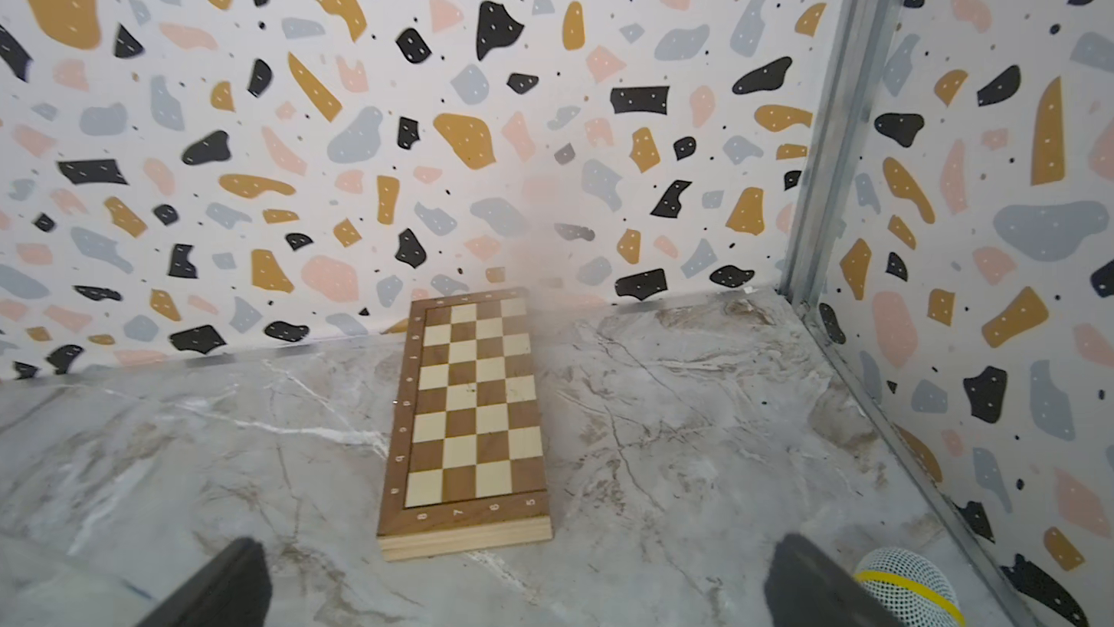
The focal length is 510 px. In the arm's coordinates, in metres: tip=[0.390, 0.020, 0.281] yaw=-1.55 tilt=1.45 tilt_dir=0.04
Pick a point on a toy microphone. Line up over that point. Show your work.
Toy microphone: pixel (909, 599)
Where the gripper would land: below the picture
Gap right in the picture ~ 0.184 m
Gap up in the picture ~ 0.088 m
Picture right, in the arm's axes = (cos(yaw), sin(yaw)) = (cos(-1.55), sin(-1.55)) = (0.021, -1.000)
Picture up, in the arm's axes = (-sin(yaw), cos(yaw)) = (1.000, 0.021)
Move = gap right * picture right + gap up * picture up = 0.184 * (0.021, -1.000) + 0.088 * (1.000, 0.021) = (0.092, -0.182) m
New position = tip + move = (0.390, 0.020) + (0.092, -0.182) = (0.482, -0.162) m
Length of the move = sqrt(0.092**2 + (-0.182)**2) = 0.204 m
Lined up before the move (within 0.02 m)? 0.204 >= 0.02, so no
